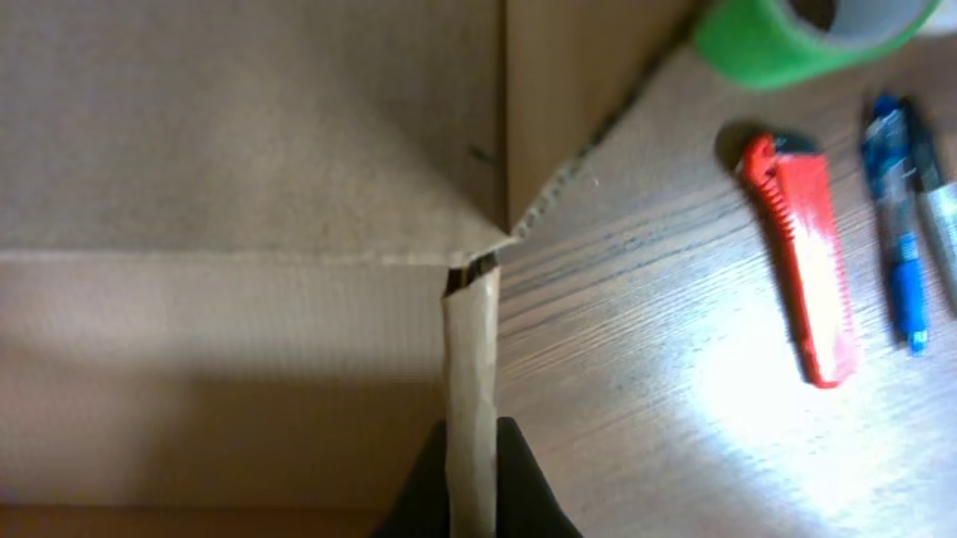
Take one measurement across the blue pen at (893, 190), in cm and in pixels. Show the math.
Real span ≈ 14.1 cm
Endpoints: (877, 98), (921, 352)
Span in the image = √((921 - 877)² + (352 - 98)²) = 258 px
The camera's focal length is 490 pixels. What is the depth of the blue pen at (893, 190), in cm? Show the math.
Distance = focal length · real span / span in the image = 490 · 14.1 / 258 = 26.8 cm
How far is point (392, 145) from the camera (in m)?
0.146
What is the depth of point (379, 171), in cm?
14.4
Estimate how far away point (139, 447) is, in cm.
22.2
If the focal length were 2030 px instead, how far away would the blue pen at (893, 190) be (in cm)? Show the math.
Distance = focal length · real span / span in the image = 2030 · 14.1 / 258 = 110.9 cm
